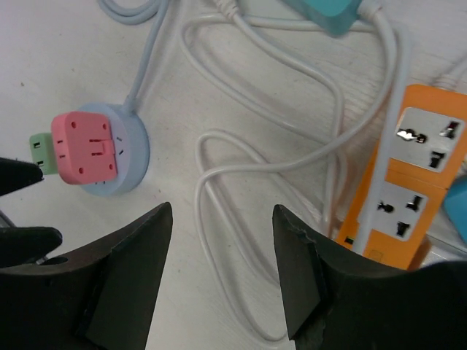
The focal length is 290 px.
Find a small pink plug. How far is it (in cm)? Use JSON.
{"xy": [82, 135], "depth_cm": 25.2}
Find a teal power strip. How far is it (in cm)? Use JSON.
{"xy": [334, 14], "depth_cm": 18.5}
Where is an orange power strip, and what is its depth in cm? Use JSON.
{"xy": [428, 147], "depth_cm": 17.7}
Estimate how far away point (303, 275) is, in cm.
8.8
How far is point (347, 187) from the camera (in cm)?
22.7
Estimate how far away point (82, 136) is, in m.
0.25
